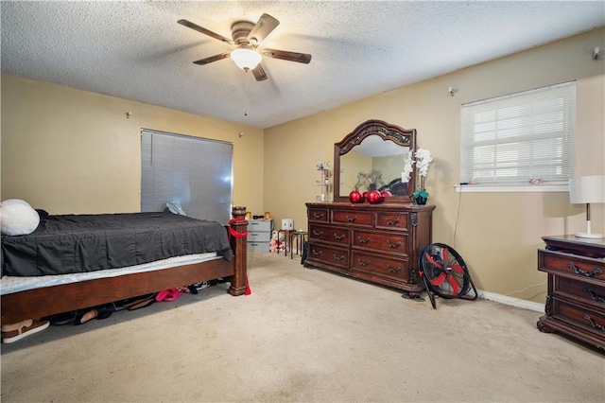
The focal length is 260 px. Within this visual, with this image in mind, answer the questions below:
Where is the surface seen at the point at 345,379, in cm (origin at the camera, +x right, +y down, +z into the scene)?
(26, 107, 159)

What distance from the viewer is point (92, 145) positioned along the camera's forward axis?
3975 millimetres

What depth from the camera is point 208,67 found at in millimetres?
3107

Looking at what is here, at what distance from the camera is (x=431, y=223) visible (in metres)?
3.33

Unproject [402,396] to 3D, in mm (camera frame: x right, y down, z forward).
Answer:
(549, 1076, 1457)

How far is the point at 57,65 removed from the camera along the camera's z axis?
3.13 metres

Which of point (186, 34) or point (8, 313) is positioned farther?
point (186, 34)

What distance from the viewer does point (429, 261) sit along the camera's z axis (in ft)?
9.41

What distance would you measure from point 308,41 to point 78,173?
3.76 m

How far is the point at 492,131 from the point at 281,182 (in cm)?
368

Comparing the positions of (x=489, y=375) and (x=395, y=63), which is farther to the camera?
(x=395, y=63)

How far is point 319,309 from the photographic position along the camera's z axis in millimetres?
2572

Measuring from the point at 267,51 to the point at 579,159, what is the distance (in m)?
2.97

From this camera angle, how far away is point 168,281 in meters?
2.46

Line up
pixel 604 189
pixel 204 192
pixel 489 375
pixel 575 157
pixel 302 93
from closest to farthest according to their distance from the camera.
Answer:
pixel 489 375
pixel 604 189
pixel 575 157
pixel 302 93
pixel 204 192

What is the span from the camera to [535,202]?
262cm

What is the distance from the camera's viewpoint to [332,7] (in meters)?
2.09

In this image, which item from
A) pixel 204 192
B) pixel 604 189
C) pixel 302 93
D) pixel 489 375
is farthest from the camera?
pixel 204 192

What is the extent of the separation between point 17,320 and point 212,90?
3.18 metres

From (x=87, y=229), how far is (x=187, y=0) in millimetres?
2036

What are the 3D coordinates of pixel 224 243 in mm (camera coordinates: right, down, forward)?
(-817, 441, 2771)

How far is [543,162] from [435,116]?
1.20 m

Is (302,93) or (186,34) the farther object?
(302,93)
